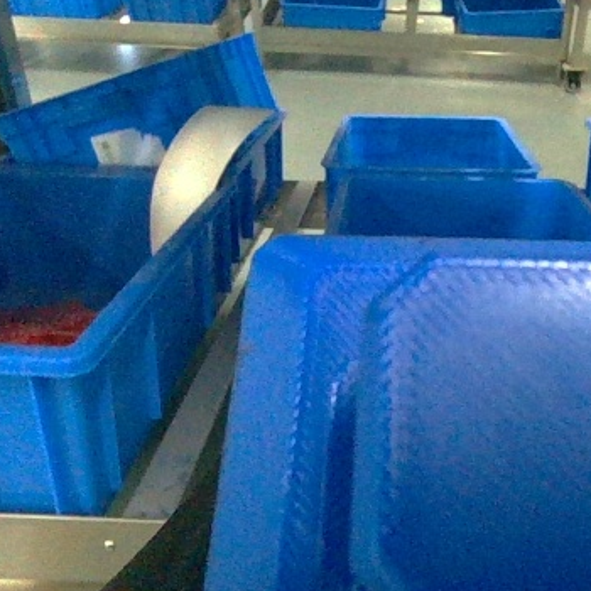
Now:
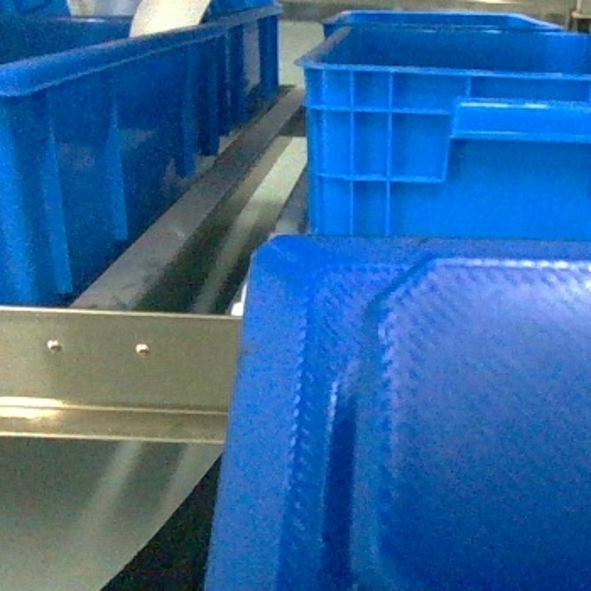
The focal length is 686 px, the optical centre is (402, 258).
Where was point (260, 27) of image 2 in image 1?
[267, 142]
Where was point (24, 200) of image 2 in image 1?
[87, 435]
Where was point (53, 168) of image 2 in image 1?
[109, 403]
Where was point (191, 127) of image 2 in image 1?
[209, 285]
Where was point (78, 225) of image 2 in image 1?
[125, 430]
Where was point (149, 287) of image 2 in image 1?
[185, 487]
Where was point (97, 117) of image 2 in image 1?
[139, 336]
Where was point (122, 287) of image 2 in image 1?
[164, 489]
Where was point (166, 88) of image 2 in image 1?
[190, 268]
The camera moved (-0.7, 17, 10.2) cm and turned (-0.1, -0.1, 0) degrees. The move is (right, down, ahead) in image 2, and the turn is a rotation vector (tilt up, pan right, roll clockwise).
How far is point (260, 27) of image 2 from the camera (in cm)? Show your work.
In image 1: (267, 142)
Lens distortion: small
With the camera's turn undone = (267, 142) rotated by (0.1, 0.1, 0) degrees = (268, 141)
Disparity in y = 141 - 27 = 114 px
Pixels from centre = 141 - 258 = -117 px
Depth = (focal length × move down - pixels from centre × move ahead) / disparity = (686 × 17 - (-117) × 10.2) / 114 = (11662 - (-1193.4)) / 114 = 12855.4 / 114 = 112.8 cm
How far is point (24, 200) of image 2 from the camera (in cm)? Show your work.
In image 1: (87, 435)
Lens distortion: small
With the camera's turn undone = (87, 435) rotated by (0.1, 0.1, 0) degrees = (89, 434)
Disparity in y = 434 - 200 = 234 px
Pixels from centre = 434 - 258 = 176 px
Depth = (focal length × move down - pixels from centre × move ahead) / disparity = (686 × 17 - 176 × 10.2) / 234 = (11662 - 1795.2) / 234 = 9866.8 / 234 = 42.2 cm
